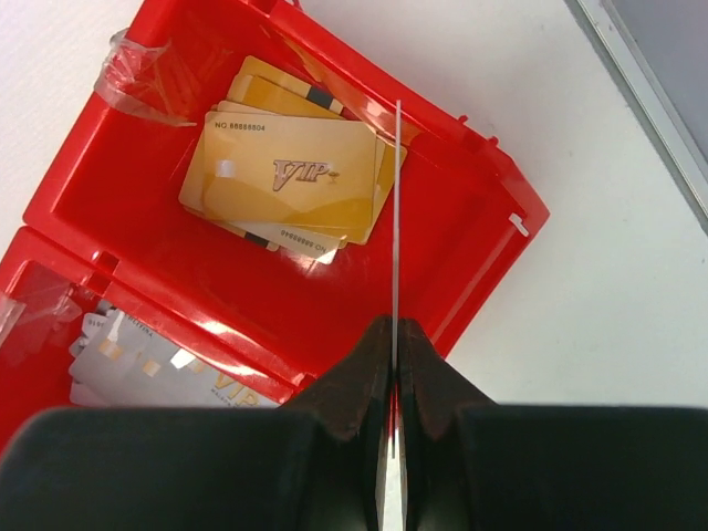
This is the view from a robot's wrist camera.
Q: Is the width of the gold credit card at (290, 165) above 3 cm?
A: Yes.
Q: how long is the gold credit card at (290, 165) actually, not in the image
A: Roughly 8.5 cm.
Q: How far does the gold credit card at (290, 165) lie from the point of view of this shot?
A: Roughly 23.8 cm.
